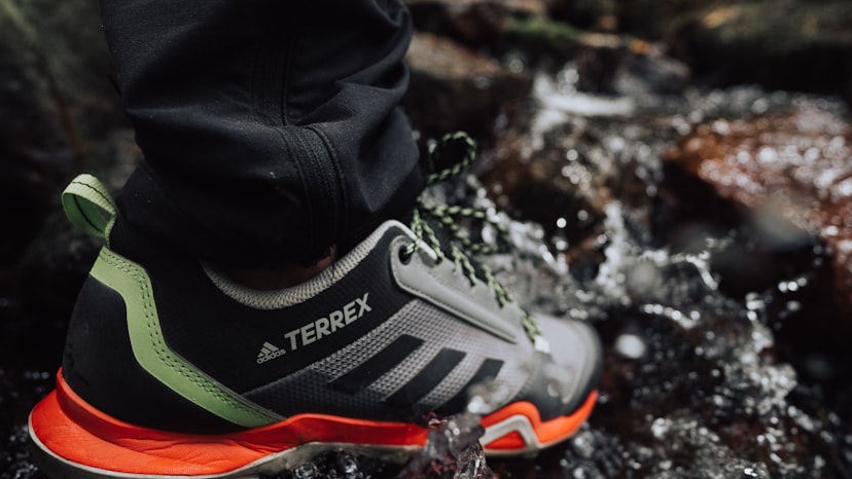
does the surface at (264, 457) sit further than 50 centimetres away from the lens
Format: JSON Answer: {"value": false}
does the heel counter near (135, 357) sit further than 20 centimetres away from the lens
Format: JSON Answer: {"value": true}
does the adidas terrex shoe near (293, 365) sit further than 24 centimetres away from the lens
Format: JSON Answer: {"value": true}
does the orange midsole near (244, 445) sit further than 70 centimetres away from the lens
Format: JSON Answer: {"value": false}
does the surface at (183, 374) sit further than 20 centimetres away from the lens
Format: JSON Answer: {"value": true}
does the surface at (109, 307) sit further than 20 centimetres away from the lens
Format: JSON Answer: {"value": true}
